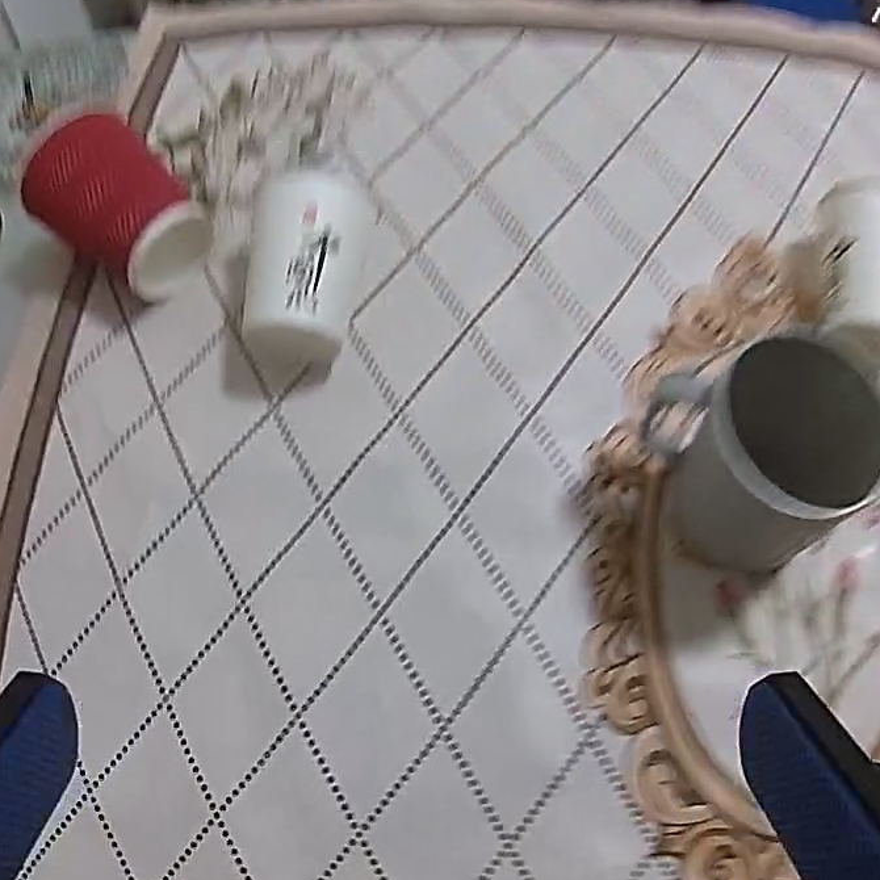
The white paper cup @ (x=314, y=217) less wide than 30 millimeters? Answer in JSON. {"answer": false}
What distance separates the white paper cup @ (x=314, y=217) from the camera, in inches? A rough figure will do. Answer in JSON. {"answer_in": 16}
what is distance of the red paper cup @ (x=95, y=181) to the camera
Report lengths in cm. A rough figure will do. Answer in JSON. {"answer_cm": 42}
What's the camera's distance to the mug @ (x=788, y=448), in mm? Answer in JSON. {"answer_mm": 337}
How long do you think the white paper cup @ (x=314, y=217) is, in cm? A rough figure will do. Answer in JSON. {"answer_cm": 10}
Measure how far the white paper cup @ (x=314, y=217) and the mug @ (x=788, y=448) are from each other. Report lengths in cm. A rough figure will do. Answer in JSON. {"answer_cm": 26}
